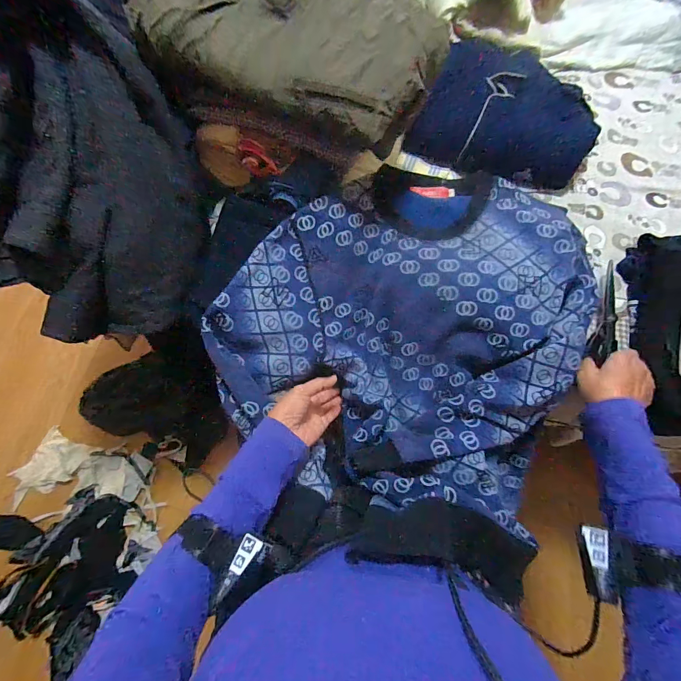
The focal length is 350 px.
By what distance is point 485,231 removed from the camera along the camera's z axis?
1.684 feet

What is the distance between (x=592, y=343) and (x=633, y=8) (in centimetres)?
78.2

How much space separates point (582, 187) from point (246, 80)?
0.594 m

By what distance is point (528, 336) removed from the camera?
1.642 feet

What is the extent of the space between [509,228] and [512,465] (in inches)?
15.65

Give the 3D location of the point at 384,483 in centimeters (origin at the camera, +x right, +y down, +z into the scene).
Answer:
(5.9, 19.2, 47.2)

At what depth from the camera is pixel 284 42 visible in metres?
0.457

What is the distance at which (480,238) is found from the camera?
51.1 centimetres

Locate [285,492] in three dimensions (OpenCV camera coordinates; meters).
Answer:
(-0.069, 0.191, 0.441)

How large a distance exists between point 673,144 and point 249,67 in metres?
0.785

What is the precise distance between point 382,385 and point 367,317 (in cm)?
10.9

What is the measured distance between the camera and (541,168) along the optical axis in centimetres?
63.4

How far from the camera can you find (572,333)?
478mm

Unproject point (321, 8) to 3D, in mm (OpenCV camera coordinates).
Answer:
(-23, -410, 433)

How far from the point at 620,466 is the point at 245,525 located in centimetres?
43.5

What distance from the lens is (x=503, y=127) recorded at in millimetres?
624

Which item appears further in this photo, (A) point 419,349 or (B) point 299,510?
(A) point 419,349

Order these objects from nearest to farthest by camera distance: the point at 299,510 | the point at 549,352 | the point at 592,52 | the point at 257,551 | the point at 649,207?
1. the point at 257,551
2. the point at 299,510
3. the point at 549,352
4. the point at 649,207
5. the point at 592,52

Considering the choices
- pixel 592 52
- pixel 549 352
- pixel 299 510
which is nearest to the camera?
pixel 299 510

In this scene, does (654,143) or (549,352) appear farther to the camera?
(654,143)

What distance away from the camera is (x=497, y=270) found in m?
0.498

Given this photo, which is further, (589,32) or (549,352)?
(589,32)

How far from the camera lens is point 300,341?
0.529m
